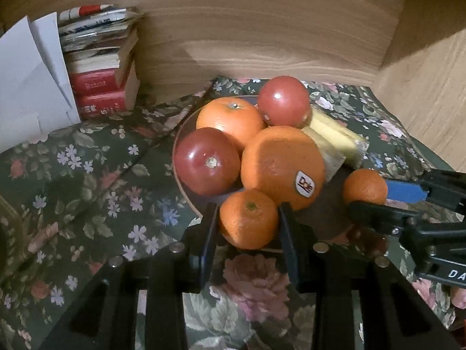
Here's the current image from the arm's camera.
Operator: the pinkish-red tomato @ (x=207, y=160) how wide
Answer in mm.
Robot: 46
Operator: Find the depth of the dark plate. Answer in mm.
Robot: 164
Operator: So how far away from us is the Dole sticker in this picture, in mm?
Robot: 133
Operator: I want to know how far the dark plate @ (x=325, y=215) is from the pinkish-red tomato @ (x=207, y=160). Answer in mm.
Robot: 108
